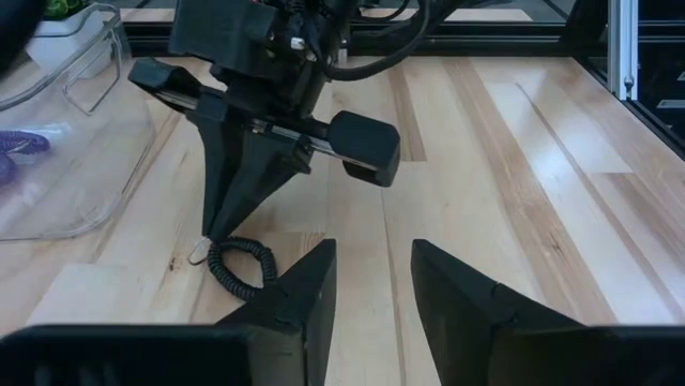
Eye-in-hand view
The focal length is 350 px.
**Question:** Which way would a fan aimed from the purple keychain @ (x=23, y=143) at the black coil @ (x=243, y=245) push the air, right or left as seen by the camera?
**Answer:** Right.

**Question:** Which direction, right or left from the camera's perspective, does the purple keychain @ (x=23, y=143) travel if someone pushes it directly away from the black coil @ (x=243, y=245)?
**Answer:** Left.

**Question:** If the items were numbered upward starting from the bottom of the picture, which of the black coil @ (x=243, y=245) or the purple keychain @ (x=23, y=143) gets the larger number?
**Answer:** The purple keychain.

